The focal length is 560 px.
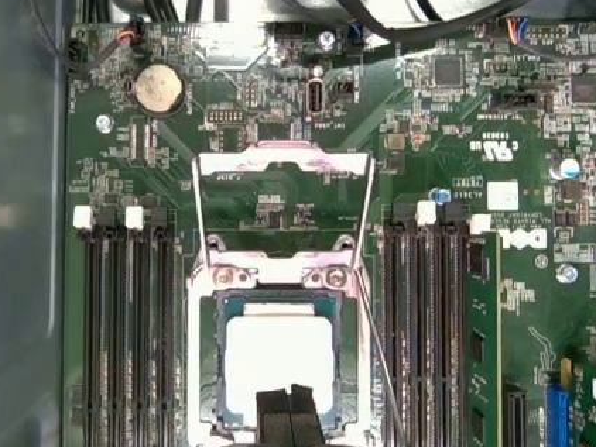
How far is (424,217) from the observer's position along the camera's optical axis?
22.3cm

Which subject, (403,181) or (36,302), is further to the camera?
(403,181)

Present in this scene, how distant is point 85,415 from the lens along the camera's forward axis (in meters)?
0.23

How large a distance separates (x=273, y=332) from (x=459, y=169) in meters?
0.10

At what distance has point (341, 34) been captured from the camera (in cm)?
23.8

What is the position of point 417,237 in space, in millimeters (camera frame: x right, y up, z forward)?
(49, -5, 235)

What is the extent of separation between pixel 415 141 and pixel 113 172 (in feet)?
0.42

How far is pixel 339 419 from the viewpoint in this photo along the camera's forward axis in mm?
235

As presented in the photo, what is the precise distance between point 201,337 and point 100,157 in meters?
0.09

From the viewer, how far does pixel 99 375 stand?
0.23 meters

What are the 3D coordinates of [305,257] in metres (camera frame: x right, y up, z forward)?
(0.003, -0.014, 0.231)

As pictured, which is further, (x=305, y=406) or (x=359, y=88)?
(x=359, y=88)

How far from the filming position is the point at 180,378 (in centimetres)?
23.4

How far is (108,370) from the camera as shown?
230mm

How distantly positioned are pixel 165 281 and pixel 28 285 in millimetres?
53

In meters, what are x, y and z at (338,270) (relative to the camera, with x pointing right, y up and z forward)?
(0.016, -0.019, 0.234)

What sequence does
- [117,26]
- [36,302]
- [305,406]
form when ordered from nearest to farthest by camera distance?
1. [305,406]
2. [36,302]
3. [117,26]

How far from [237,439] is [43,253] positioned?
10.9 cm

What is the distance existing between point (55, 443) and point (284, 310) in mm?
111

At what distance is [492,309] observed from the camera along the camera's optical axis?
21.4 centimetres

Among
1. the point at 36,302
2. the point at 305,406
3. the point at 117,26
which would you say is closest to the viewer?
the point at 305,406

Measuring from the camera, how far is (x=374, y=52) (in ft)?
0.78

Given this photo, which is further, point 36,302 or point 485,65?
point 485,65
